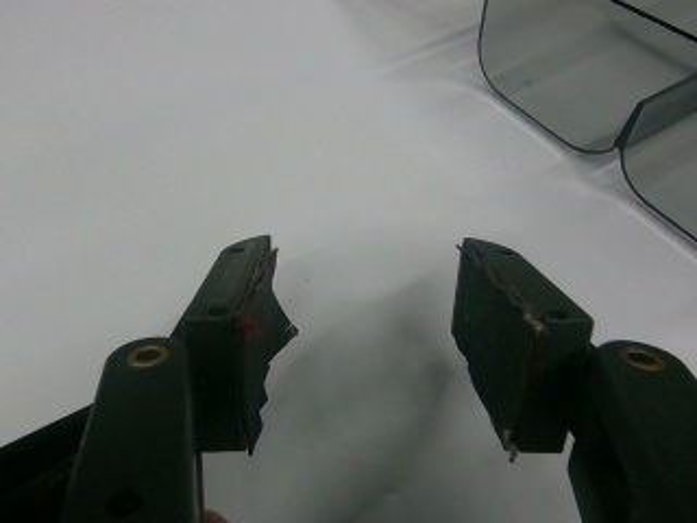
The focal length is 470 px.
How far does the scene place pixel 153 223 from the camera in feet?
0.474

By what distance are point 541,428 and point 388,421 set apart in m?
0.041

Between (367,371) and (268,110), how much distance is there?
106mm

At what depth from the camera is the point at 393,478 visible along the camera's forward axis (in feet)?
0.332

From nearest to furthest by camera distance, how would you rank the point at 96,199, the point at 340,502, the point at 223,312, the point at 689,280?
1. the point at 223,312
2. the point at 340,502
3. the point at 689,280
4. the point at 96,199

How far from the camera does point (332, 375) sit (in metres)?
0.115

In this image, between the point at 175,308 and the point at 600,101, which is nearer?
the point at 175,308

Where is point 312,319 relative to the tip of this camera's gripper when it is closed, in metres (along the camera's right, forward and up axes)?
(-0.013, 0.009, -0.007)

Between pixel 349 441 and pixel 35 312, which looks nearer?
pixel 349 441

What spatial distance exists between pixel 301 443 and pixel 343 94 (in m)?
0.124

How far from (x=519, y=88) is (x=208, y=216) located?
11.4 centimetres

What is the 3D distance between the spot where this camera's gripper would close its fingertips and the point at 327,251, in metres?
0.026

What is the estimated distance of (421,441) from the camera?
0.105 meters

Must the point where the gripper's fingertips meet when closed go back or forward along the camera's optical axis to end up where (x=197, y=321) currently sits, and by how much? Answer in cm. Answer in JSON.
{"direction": "back", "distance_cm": 4.4}

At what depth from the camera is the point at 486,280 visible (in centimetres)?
8.4

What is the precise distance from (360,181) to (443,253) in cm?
3.6

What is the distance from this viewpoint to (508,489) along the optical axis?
0.099 metres

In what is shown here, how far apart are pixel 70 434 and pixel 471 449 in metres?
0.079

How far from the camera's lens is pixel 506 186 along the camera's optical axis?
0.146 metres

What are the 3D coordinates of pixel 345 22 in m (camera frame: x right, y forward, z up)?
(-0.002, 0.202, 0.102)

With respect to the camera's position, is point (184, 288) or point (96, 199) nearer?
point (184, 288)

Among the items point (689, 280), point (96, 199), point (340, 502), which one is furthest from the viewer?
point (96, 199)

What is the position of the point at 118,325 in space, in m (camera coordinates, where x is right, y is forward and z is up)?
(-0.062, 0.124, -0.017)

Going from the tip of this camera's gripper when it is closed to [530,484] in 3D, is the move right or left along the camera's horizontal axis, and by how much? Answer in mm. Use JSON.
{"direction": "right", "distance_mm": 34}

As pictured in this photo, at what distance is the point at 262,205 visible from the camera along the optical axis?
146 mm

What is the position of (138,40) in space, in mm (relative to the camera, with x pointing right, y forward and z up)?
(-94, 204, 98)

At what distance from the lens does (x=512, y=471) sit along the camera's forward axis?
0.101m
